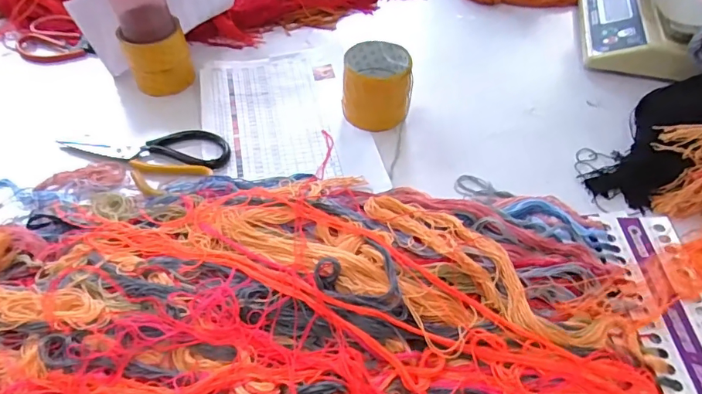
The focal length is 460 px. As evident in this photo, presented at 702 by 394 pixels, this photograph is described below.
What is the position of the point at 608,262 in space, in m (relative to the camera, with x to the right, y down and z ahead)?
(0.256, 0.065, 0.458)

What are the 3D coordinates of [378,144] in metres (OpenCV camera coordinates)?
(0.034, -0.066, 0.578)

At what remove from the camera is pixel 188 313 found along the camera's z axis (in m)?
0.384

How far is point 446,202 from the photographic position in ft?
1.625

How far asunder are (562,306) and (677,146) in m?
0.251

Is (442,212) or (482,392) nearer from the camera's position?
(482,392)

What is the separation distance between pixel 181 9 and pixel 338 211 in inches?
15.63

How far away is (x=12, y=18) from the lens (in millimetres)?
753

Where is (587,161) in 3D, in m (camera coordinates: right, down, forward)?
(0.287, -0.044, 0.558)

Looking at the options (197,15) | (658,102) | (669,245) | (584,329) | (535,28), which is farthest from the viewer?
(535,28)

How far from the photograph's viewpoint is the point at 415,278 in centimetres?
42.0

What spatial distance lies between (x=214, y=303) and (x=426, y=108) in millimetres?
443

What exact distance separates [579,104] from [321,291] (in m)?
0.463

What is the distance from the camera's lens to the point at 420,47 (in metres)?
0.759

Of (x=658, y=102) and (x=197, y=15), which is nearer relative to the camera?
(x=658, y=102)

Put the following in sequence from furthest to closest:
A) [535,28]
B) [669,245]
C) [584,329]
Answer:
1. [535,28]
2. [669,245]
3. [584,329]

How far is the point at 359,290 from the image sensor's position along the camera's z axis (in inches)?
15.97

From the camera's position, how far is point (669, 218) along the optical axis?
0.498 metres

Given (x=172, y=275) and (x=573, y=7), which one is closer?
(x=172, y=275)

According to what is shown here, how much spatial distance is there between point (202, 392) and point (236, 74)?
46.1 cm

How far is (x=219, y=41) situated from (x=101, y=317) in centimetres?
49.8

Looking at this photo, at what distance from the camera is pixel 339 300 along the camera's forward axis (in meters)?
0.399

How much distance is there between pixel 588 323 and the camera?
1.327 ft
